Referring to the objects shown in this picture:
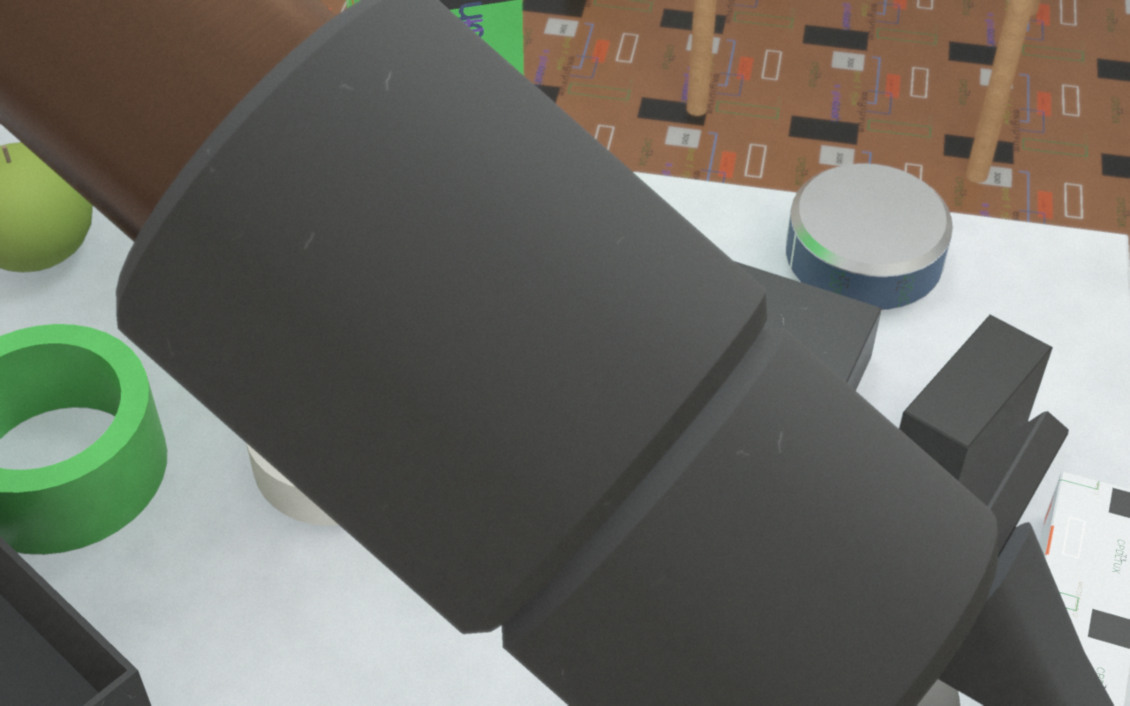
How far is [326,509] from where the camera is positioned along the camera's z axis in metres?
0.247

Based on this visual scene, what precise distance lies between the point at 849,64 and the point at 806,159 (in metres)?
0.213

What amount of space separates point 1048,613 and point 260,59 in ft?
0.501

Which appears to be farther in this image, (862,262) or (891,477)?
(862,262)

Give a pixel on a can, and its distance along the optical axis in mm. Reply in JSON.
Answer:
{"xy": [869, 235], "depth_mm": 840}

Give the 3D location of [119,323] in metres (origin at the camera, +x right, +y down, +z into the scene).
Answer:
(-0.067, -0.004, 0.245)

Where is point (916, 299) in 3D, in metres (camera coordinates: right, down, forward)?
(0.184, -0.028, 0.849)

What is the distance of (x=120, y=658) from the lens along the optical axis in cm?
63.2

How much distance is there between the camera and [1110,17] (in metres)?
2.326

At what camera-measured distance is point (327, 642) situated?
0.717 metres

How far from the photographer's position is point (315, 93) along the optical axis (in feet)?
0.737

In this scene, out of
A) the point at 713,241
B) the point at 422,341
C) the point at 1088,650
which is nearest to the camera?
the point at 422,341

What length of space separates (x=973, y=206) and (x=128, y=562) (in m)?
1.526

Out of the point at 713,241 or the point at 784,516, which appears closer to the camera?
the point at 784,516

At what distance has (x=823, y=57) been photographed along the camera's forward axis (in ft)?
7.425

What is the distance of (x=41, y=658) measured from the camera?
0.708 metres

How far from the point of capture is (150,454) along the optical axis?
75.7cm

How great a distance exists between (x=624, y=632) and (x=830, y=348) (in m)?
0.569
